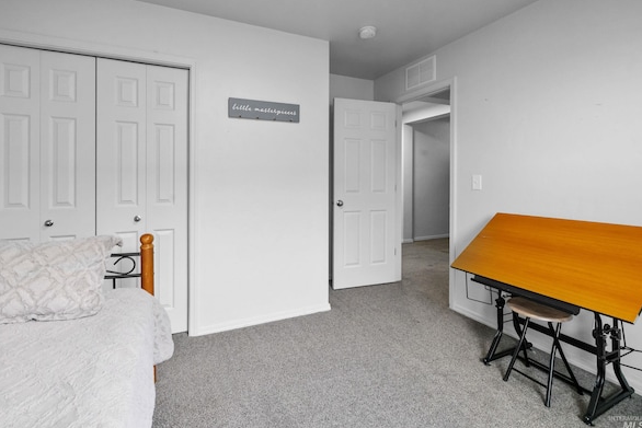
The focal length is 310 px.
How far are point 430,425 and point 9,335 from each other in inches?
76.8

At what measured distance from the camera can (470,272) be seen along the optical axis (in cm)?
228

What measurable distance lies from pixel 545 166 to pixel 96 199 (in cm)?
343

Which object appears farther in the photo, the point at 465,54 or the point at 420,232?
the point at 420,232

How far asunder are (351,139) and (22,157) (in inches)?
118

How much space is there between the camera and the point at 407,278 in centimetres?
428

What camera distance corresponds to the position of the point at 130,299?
62.5 inches

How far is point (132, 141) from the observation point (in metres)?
2.42

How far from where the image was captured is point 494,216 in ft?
8.97

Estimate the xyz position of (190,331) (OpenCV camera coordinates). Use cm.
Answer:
(-110, 98, 261)

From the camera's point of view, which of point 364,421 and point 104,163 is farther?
point 104,163

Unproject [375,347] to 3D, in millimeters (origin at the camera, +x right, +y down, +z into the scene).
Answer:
(414, 1028, 2448)

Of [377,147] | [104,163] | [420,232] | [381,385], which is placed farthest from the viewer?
[420,232]

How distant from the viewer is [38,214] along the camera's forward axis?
85.9 inches

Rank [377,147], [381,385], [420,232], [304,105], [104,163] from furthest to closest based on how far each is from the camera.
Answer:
1. [420,232]
2. [377,147]
3. [304,105]
4. [104,163]
5. [381,385]

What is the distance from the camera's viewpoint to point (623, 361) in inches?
81.1

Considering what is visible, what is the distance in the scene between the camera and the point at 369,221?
12.8 feet

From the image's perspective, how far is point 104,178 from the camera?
235cm

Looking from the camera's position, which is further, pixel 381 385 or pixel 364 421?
pixel 381 385

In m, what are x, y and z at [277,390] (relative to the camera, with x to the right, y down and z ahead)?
(-0.27, 1.07, 1.91)

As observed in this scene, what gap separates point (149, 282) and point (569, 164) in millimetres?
2961

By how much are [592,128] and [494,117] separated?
0.73 metres

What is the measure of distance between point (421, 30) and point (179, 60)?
2159mm
